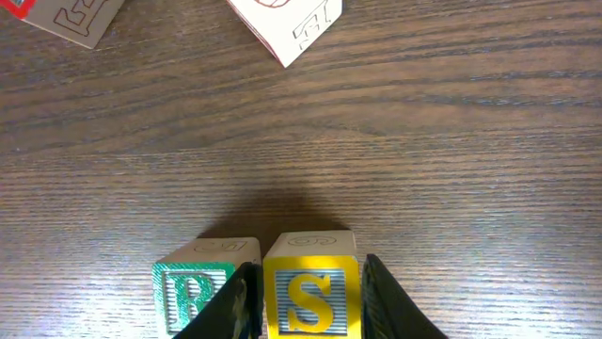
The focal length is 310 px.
Ignoring sideways offset, the green-faced cube is ahead of the fingertips along the gripper's pointing direction by 0.5 centimeters.
To line the gripper up with the green-faced cube, it needs to move 3.5 centimeters left.
